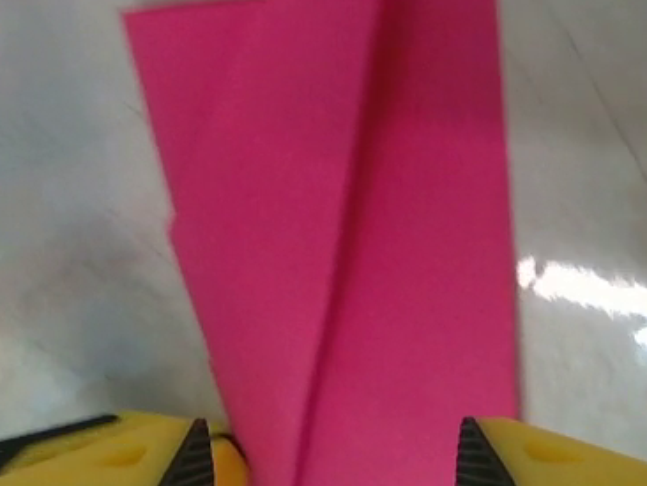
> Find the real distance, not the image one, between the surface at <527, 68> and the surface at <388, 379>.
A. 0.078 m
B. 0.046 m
A.
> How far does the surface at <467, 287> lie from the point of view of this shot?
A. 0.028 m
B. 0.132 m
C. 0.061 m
B.
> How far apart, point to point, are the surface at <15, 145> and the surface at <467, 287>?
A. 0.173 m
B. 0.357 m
A.
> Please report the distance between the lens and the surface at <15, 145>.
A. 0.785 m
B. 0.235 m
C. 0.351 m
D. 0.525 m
B.
